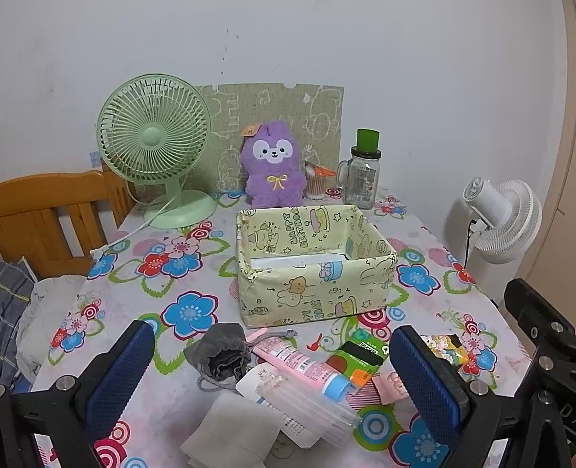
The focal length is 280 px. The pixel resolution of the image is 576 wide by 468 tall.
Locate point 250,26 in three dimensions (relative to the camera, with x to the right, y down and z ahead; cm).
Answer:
(-8.1, -49.7, 54.2)

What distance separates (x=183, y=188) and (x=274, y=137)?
0.941 feet

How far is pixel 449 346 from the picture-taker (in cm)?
30.0

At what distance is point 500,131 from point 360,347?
968mm

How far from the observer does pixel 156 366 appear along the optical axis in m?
0.292

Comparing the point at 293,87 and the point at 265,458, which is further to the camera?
the point at 293,87

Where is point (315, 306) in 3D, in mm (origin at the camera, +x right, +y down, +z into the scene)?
(34, 89, 343)

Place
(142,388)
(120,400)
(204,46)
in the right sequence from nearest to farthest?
1. (120,400)
2. (142,388)
3. (204,46)

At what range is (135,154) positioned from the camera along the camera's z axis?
1.448 feet

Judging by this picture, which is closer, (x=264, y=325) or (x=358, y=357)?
(x=358, y=357)

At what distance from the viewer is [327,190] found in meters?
0.769

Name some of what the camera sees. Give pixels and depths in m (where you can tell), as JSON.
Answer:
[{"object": "glass mug-jar", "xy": [361, 178]}, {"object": "yellow cartoon-paper box", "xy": [313, 283], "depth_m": 0.319}, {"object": "clear plastic case", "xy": [313, 408]}, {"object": "pink tube", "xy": [294, 362], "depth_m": 0.289}, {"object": "folded white cloth", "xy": [232, 441], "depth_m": 0.210}, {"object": "table", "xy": [157, 289], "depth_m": 0.413}]

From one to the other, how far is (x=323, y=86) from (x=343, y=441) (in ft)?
2.356

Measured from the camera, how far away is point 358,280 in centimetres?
33.8

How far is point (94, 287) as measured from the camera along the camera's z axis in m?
0.399

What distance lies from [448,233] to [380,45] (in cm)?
69.9

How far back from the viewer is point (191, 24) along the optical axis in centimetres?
51.1

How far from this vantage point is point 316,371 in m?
0.274
